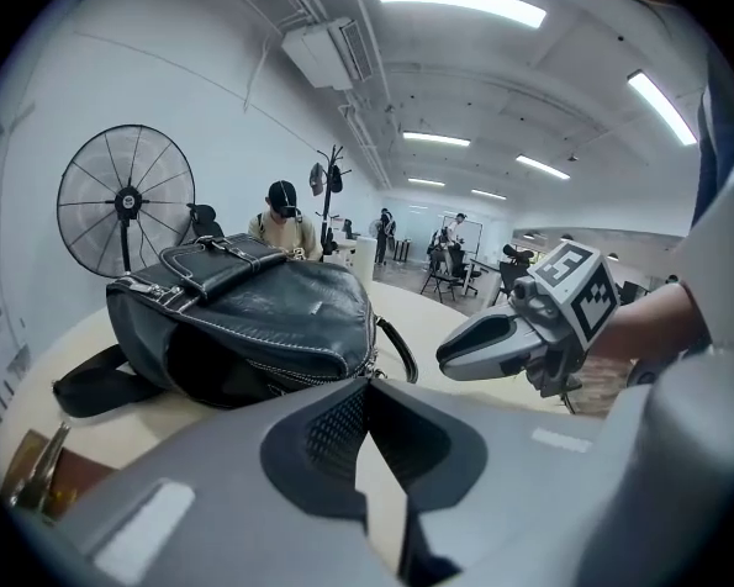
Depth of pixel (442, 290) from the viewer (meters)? around 3.60m
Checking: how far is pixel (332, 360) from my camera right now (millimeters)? around 135mm
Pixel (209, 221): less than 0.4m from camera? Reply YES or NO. NO
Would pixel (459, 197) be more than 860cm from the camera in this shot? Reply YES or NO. NO
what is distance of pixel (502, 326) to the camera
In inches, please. around 7in
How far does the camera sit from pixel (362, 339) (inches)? around 8in
